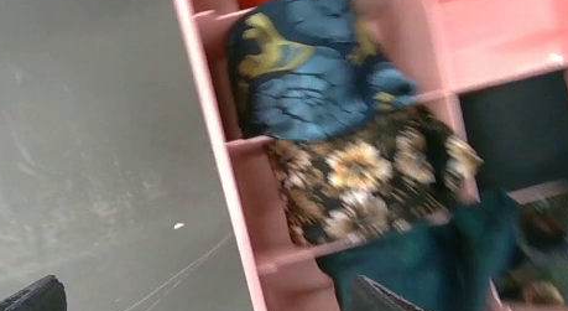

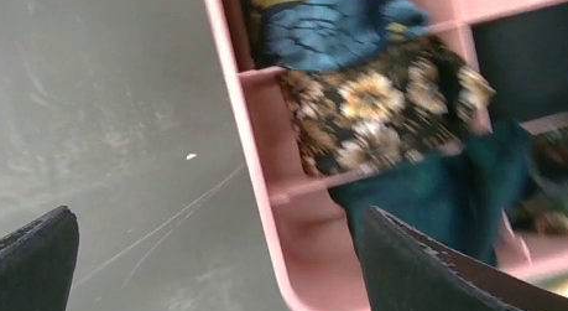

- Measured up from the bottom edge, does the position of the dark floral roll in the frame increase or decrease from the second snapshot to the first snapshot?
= decrease
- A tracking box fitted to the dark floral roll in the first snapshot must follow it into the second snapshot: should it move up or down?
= up
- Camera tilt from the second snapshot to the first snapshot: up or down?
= up
